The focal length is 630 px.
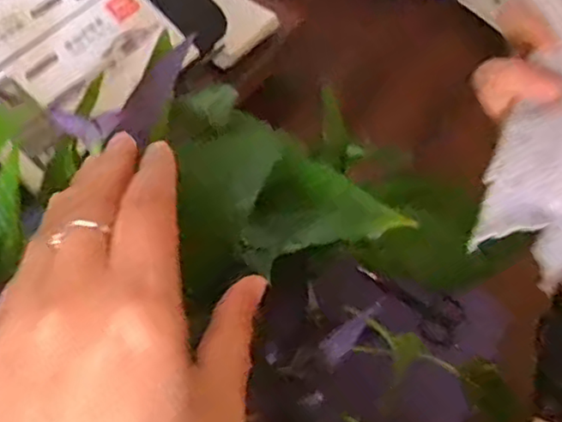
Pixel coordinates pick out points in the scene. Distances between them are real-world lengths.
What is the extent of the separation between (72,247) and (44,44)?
23.9 centimetres

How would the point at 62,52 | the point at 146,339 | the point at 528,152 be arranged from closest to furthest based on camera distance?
1. the point at 146,339
2. the point at 528,152
3. the point at 62,52

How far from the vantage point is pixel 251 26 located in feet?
1.85

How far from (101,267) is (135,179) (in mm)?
45

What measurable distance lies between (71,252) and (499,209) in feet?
0.53

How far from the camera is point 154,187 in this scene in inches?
8.39

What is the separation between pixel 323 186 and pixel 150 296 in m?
0.15

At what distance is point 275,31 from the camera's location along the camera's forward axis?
576 mm

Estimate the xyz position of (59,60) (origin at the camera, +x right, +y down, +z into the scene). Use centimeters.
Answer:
(-14.1, -9.5, 38.6)

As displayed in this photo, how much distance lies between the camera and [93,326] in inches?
6.79

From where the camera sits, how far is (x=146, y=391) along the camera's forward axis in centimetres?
17.1

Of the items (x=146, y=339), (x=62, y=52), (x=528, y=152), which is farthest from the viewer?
(x=62, y=52)

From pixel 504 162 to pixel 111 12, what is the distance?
274 millimetres

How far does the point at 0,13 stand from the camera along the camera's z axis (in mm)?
379

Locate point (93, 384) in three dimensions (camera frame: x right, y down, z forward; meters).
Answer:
(-0.051, 0.047, 0.168)

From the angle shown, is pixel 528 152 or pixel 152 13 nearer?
pixel 528 152

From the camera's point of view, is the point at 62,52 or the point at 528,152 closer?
the point at 528,152

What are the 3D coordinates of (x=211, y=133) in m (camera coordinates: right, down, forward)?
(-0.042, -0.046, 0.370)

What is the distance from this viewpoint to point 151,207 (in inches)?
8.02

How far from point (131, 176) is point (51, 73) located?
19.8 cm

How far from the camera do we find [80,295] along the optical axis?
180mm

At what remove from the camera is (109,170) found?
22.6 centimetres

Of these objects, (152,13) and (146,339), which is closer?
(146,339)
